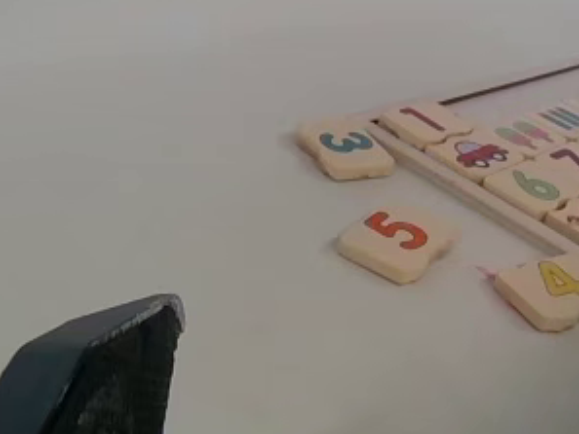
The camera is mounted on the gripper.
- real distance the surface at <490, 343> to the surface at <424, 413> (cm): 3.7
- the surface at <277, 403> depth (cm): 17.9
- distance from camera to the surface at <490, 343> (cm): 20.8
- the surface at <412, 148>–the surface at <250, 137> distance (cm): 6.2
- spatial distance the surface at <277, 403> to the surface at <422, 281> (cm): 7.0
